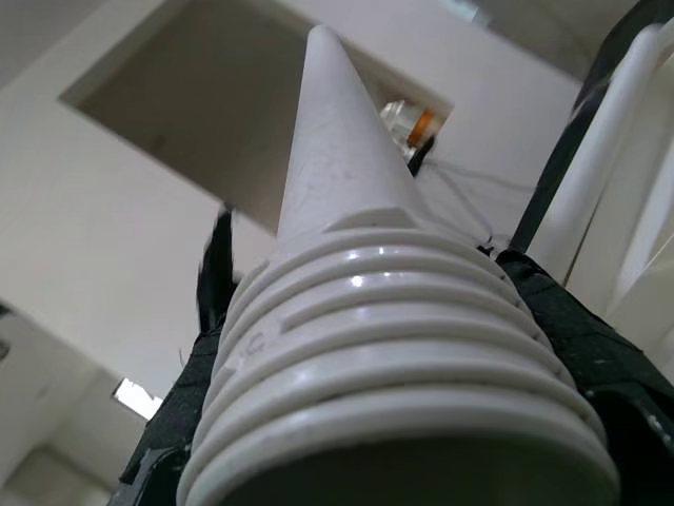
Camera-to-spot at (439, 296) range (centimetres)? 6.2
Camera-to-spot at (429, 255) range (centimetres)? 6.8
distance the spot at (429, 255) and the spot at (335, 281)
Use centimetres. 1.6
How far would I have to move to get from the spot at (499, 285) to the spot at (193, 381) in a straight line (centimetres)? 5.5
